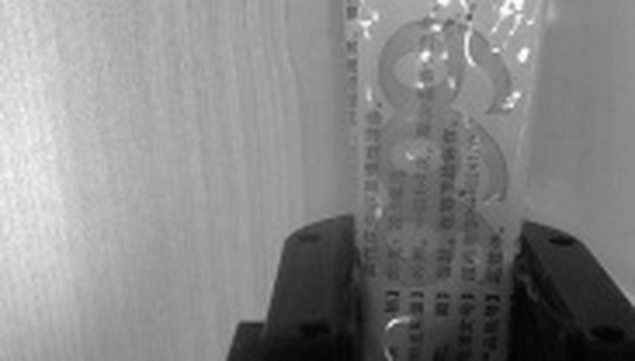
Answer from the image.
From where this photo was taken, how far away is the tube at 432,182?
about 85 millimeters
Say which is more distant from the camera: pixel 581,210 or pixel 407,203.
pixel 581,210
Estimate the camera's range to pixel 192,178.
about 213 millimeters
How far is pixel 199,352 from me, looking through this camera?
about 223 millimeters
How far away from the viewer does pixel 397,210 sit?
about 86 millimeters
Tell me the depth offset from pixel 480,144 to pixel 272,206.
about 133 millimeters
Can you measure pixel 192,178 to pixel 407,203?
about 135 millimeters
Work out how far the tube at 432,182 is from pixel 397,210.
about 5 millimeters
